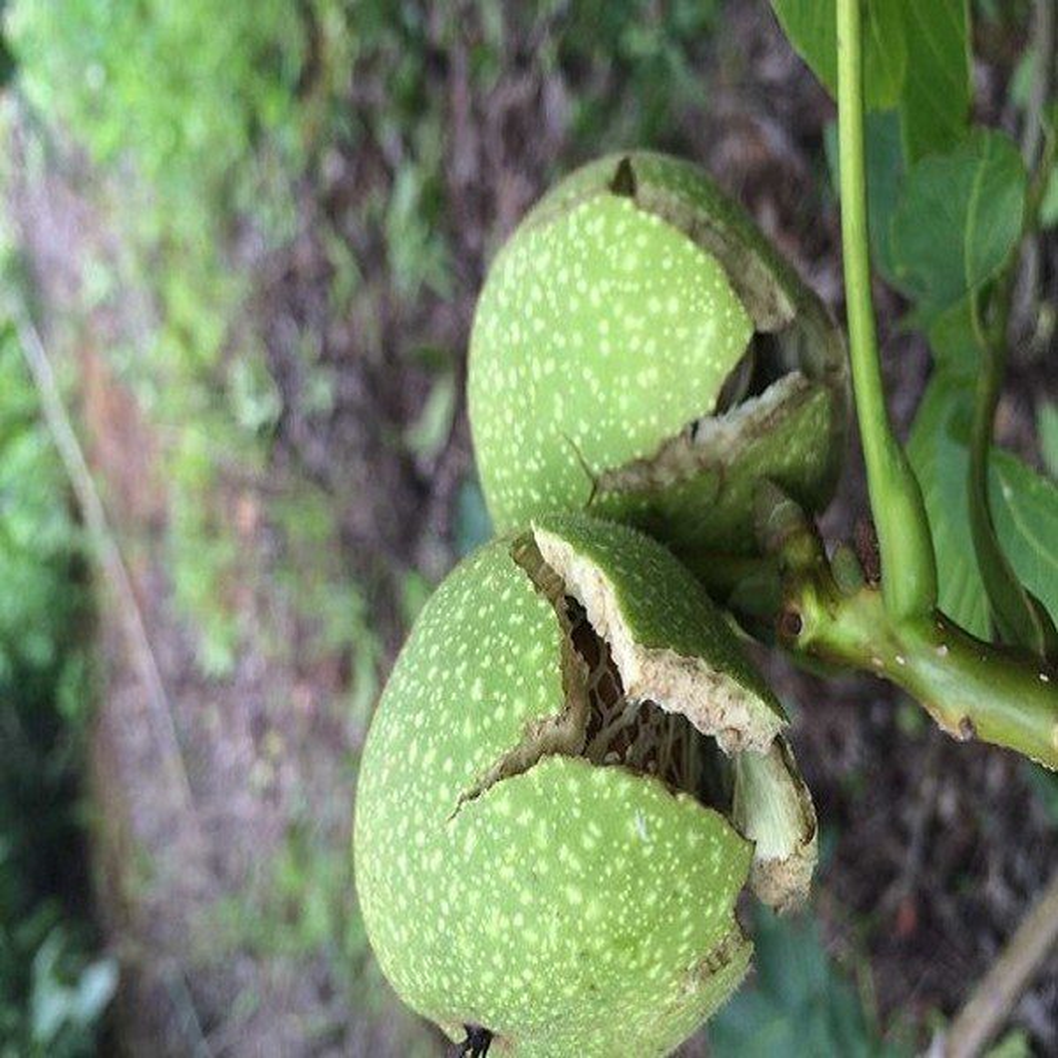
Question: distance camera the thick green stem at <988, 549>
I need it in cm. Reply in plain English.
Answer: The estimated depth of the thick green stem at <988, 549> from the camera is 22.1 centimeters.

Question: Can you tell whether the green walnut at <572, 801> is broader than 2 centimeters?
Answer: yes

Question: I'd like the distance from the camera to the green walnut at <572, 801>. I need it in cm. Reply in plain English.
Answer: The green walnut at <572, 801> is at a depth of 20.8 centimeters.

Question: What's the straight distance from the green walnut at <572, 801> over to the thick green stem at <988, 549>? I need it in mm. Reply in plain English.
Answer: The direct distance between the green walnut at <572, 801> and the thick green stem at <988, 549> works out to 52 millimeters.

